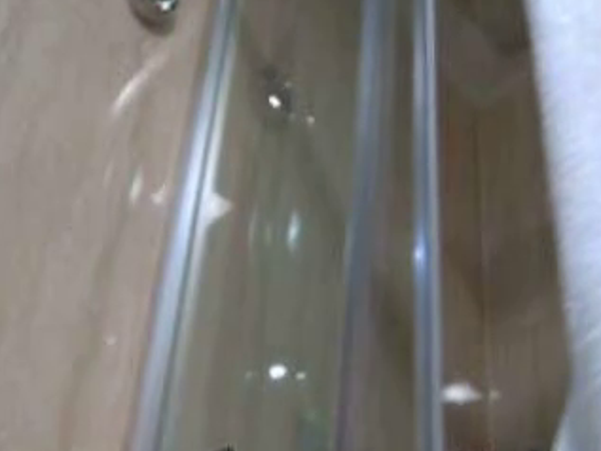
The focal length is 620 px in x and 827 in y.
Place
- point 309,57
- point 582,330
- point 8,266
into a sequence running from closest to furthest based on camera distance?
point 582,330 → point 8,266 → point 309,57

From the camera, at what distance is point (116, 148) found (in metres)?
0.924

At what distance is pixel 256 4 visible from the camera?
3.544 feet

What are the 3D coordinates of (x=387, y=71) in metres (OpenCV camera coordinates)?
(0.099, -0.129, 0.691)

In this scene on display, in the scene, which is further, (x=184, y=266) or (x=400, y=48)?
(x=184, y=266)

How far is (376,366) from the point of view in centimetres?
55.3

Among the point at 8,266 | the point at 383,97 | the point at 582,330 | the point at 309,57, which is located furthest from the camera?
the point at 309,57

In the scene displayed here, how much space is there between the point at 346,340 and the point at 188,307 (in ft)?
1.165

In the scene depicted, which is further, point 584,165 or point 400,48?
point 400,48

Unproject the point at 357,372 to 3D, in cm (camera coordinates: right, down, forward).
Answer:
(5.3, 10.2, 55.8)

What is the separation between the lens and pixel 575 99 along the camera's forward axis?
45.3 cm

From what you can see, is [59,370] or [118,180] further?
[118,180]

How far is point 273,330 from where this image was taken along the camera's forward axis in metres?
0.725

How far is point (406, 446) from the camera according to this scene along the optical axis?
0.502 metres

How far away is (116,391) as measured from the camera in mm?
819

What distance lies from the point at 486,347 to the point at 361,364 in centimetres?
96.2

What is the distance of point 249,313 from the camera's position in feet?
2.601

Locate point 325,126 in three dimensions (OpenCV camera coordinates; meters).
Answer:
(0.034, -0.096, 0.808)

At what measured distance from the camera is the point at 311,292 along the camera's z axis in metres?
0.682

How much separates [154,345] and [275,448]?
0.895 feet

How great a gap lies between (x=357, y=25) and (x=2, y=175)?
46.6 cm

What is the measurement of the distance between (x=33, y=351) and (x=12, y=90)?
26.5 cm

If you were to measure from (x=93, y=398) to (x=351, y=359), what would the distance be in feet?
1.288
